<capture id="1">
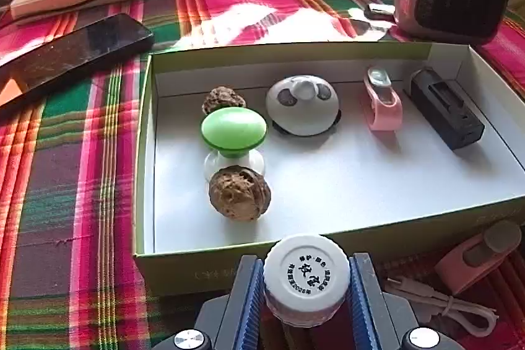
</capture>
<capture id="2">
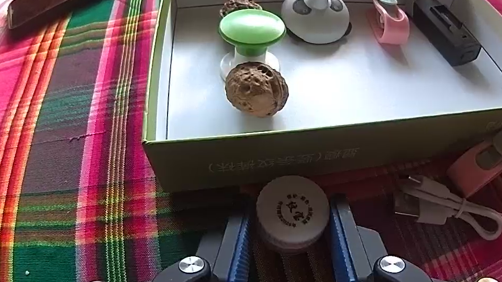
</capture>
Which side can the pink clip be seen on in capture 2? Right
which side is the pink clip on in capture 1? Right
